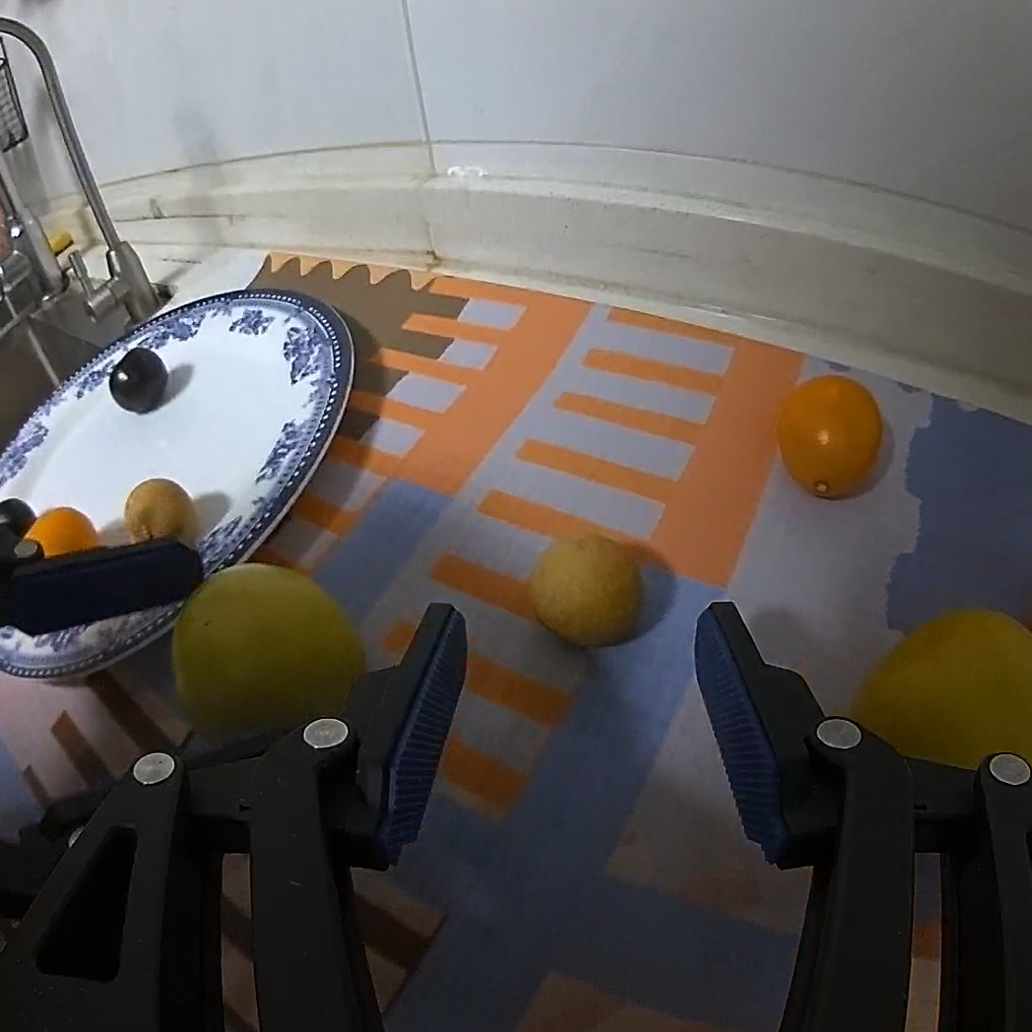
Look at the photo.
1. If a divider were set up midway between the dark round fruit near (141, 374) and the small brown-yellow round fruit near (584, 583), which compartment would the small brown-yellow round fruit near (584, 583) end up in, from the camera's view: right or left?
right
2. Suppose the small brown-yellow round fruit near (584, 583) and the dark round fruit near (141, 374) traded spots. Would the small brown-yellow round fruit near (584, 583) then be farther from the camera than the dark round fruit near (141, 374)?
yes
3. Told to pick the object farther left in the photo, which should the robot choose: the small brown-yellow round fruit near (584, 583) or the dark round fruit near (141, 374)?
the dark round fruit
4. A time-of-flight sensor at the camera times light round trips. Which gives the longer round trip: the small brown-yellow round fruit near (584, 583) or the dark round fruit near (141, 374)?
the dark round fruit
